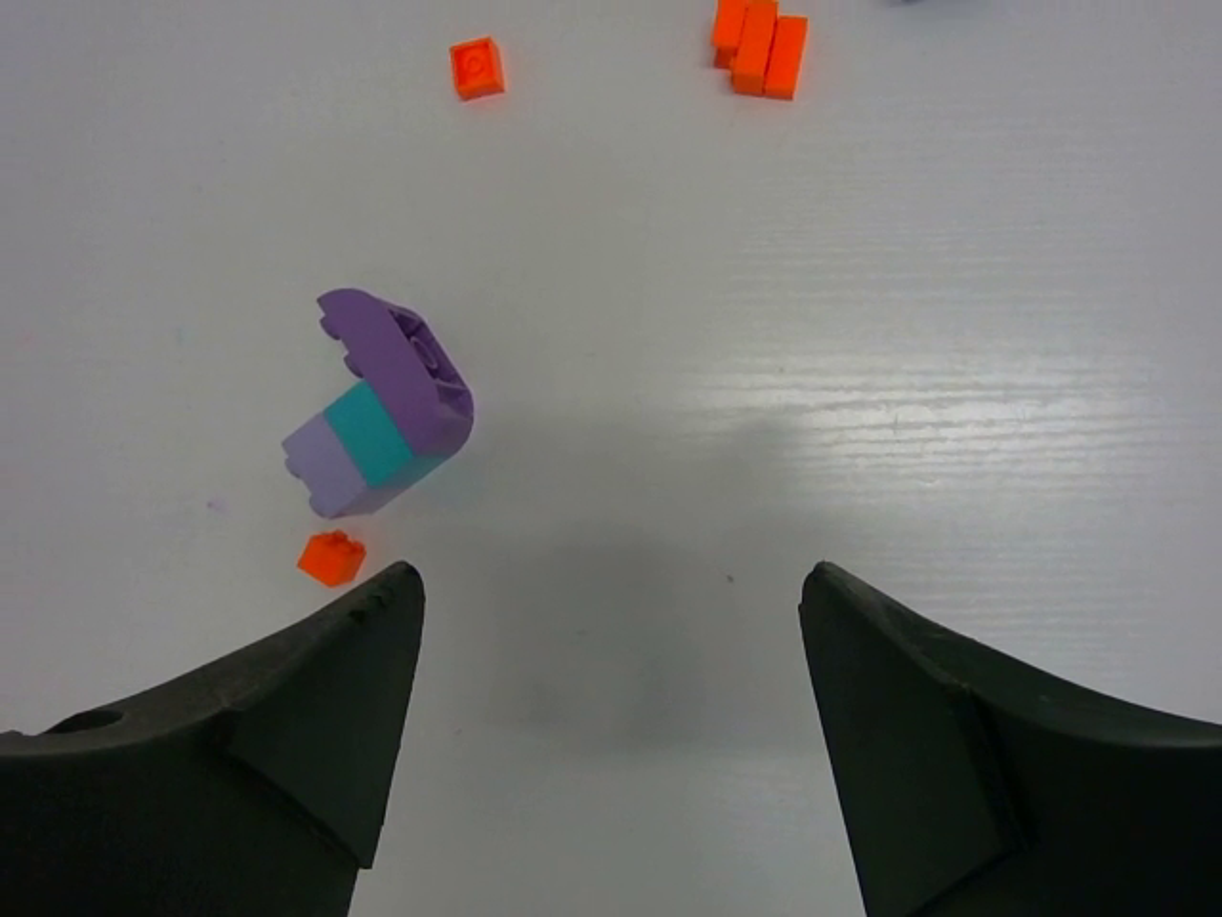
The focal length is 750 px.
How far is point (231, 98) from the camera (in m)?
0.286
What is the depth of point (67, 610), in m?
0.304
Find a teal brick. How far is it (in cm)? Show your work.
Pixel: (358, 419)
Opposite edges: (344, 396), (398, 482)
Apparent size = √((398 − 344)² + (482 − 396)²) = 102 px
Actual size ≈ 3.3 cm
Distance from the camera = focal length × actual size / apparent size = 750 × 3.3 / 102 = 24.3 cm
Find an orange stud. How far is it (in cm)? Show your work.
Pixel: (333, 558)
Opposite edges: (307, 542), (356, 572)
Apparent size = √((356 − 307)² + (572 − 542)²) = 57 px
Actual size ≈ 2.0 cm
Distance from the camera = focal length × actual size / apparent size = 750 × 2.0 / 57 = 26.3 cm
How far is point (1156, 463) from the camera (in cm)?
23.4
